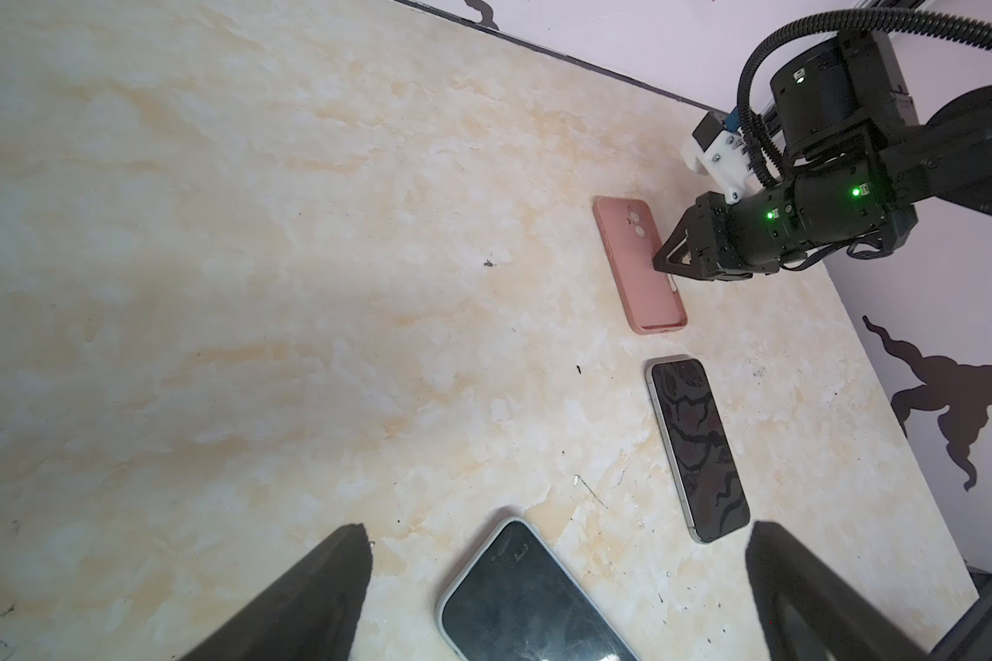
Pulling the bare dark phone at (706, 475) to centre it in the picture: is the trailing edge its right or left side?
right
If the gripper's shell got scuffed by the bare dark phone, which side, left or right in the camera's view, would the scuff least likely be on?
left
